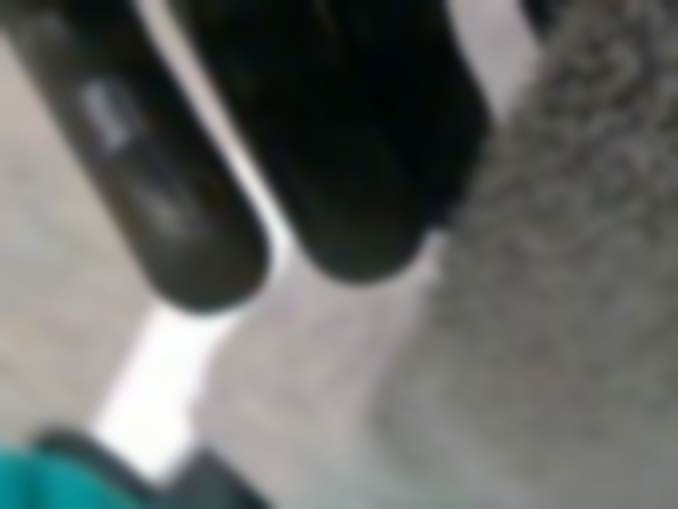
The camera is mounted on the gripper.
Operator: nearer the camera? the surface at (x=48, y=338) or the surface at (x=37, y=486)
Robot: surface at (x=37, y=486)
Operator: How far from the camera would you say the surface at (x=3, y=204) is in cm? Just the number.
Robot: 58.0
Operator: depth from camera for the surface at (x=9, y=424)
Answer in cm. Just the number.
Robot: 59.1
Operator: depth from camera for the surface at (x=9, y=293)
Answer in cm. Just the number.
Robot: 58.5
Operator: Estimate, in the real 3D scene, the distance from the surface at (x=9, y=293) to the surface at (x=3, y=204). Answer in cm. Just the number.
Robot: 4.8
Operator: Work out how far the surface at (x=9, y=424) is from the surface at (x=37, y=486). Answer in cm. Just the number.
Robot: 28.9
